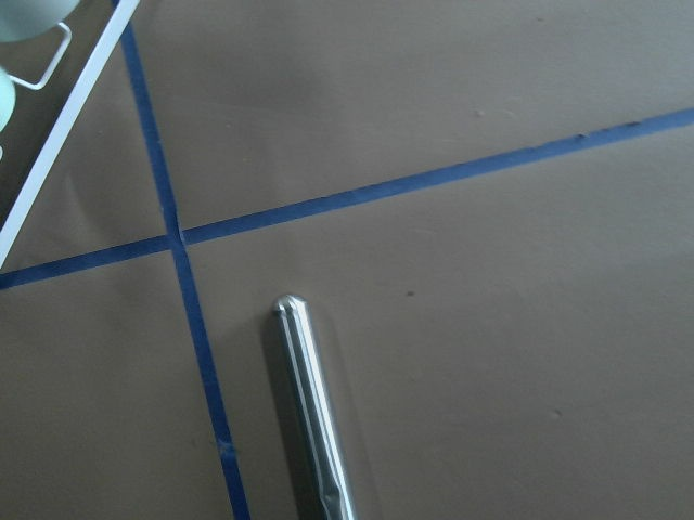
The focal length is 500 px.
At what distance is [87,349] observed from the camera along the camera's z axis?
1.049 ft

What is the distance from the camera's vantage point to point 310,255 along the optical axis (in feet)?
1.043

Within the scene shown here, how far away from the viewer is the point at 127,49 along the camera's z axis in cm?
32.2

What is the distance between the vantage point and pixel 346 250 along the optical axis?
31.8 centimetres

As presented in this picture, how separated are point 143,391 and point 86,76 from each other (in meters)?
0.203

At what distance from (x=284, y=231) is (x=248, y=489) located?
0.163m

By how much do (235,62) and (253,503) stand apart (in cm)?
27.8

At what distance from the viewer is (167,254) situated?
1.050ft

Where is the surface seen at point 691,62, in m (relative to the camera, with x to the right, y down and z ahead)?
(0.217, -0.127, 0.315)

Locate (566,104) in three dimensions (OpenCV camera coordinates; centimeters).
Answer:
(13.8, -10.0, 31.6)

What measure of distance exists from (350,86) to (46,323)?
246 millimetres

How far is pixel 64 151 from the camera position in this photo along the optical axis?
1.059 feet

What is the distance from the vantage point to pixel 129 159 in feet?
1.056

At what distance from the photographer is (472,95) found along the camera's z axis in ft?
1.043

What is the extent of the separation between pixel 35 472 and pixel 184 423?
0.101 meters

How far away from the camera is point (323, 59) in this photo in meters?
0.320

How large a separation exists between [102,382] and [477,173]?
0.271m

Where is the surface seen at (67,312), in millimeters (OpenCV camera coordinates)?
(-178, 32, 321)
